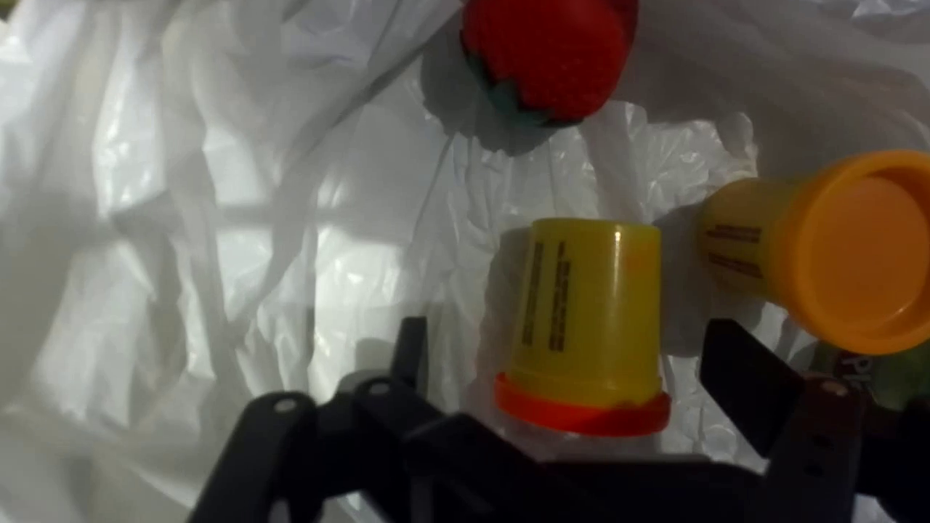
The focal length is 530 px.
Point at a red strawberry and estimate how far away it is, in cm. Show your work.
Pixel: (550, 44)
Edges: (482, 60), (625, 60)
Size in the image = 625 - 482 = 143 px
Physical size ≈ 3.7 cm
Depth = focal length * physical size / size in the image = 530 * 3.7 / 143 = 13.7 cm
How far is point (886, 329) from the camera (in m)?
0.137
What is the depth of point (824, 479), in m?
0.083
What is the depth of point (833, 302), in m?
0.137
